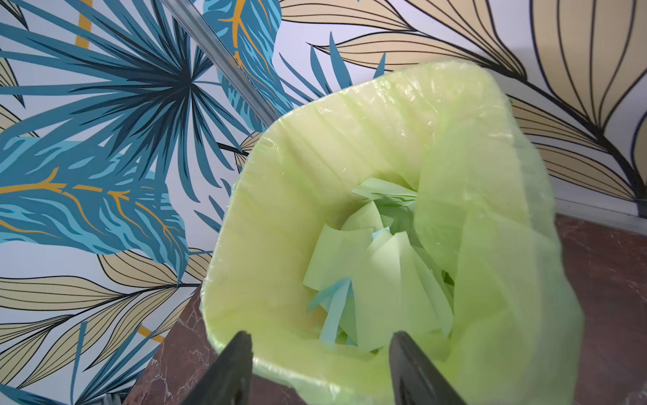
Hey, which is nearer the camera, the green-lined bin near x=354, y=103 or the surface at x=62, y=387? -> The nearer one is the green-lined bin near x=354, y=103.
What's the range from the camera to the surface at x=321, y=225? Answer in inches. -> Roughly 12.6 in from the viewpoint.
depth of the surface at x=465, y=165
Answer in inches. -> Somewhere near 5.3 in.
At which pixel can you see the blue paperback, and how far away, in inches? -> I can't answer that: there isn't a blue paperback in the photo.
